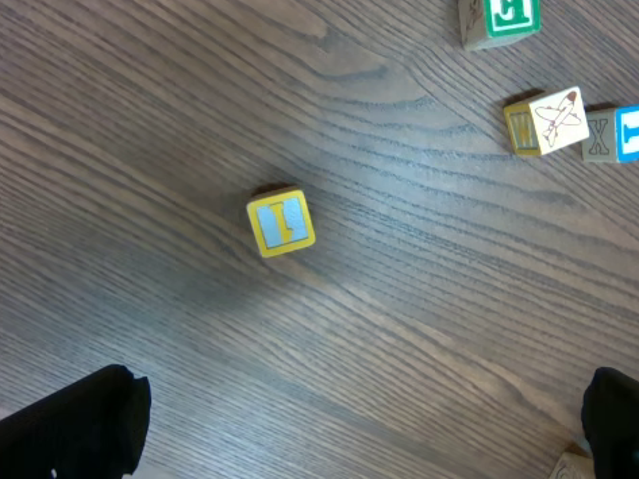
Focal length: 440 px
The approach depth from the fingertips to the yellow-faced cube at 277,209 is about 136 mm.
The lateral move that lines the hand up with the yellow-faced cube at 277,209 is 37 mm left.
